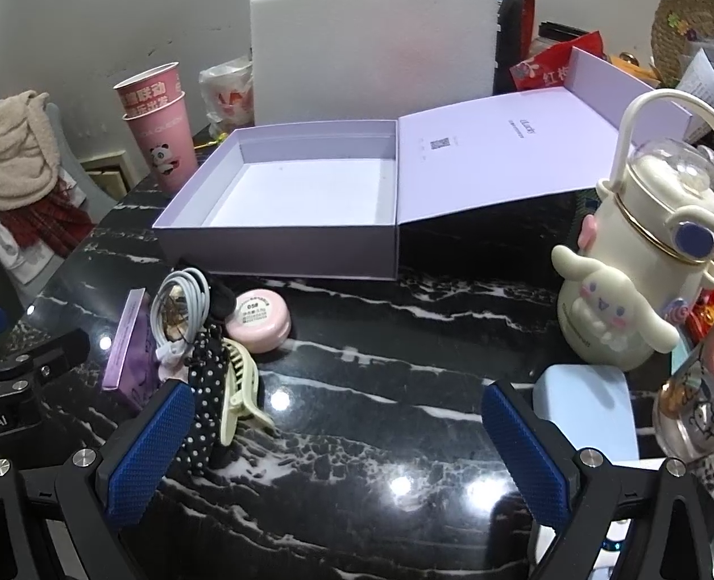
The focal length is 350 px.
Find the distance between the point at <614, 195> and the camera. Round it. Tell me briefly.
Estimated at 0.16 m.
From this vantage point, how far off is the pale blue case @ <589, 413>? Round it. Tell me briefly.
Somewhere near 0.17 m.
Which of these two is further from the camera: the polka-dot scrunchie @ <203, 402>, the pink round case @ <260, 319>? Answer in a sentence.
The pink round case is the farther one.
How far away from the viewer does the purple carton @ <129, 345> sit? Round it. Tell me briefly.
About 0.20 m from the camera.
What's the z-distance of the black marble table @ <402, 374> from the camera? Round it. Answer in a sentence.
The depth is 0.23 m.
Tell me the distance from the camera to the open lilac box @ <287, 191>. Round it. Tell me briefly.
0.39 m.
